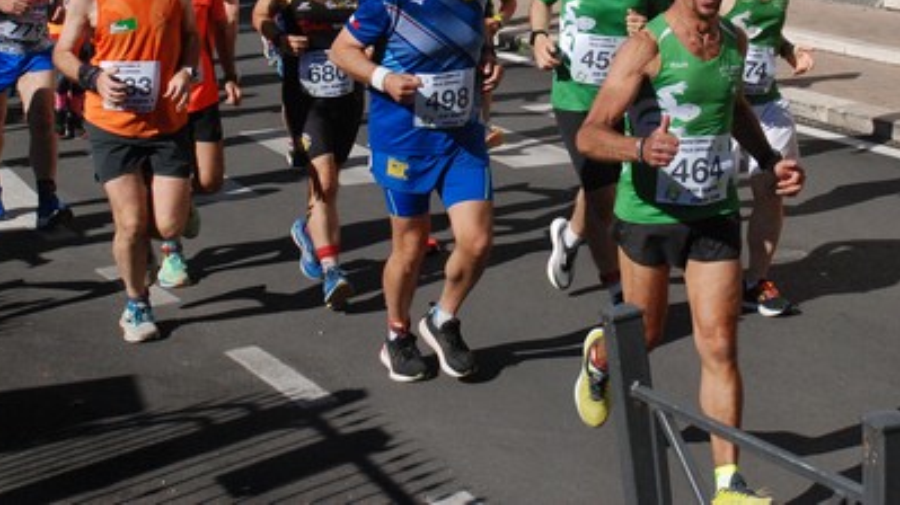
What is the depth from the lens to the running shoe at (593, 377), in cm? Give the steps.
Edge pixels: (593, 328), (597, 427)
Actual size parallel to the image plane ≈ 34.7 cm
Size in pixels = √((597 - 593)² + (427 - 328)²) = 99 px
Focal length ≈ 1660 px
Distance from the camera = focal length · actual size / size in pixels = 1660 · 34.7 / 99 = 581.8 cm
